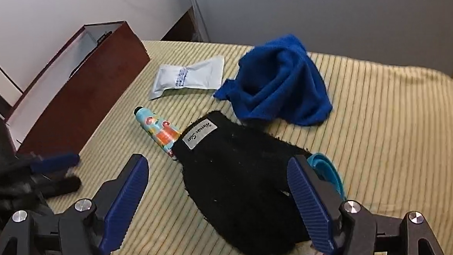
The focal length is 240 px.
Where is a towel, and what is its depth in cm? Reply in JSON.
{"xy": [277, 82], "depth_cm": 26.3}
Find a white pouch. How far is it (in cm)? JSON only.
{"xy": [204, 75], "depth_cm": 37.3}
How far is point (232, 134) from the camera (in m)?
0.26
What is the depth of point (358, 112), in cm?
25.3
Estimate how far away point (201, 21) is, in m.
0.90
